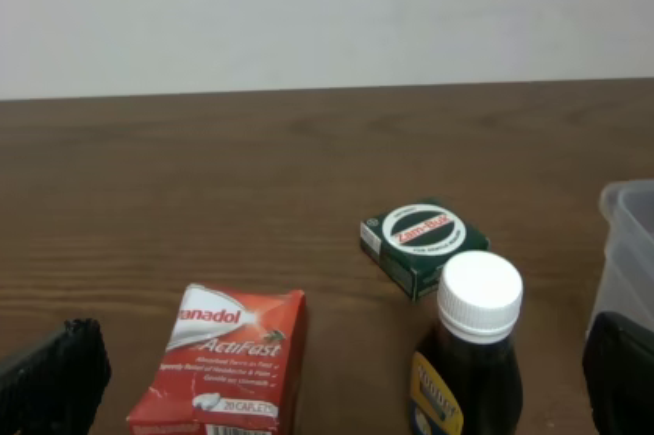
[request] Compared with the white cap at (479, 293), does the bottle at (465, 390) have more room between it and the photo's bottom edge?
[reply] no
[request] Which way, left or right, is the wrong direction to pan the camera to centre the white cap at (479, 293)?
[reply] left
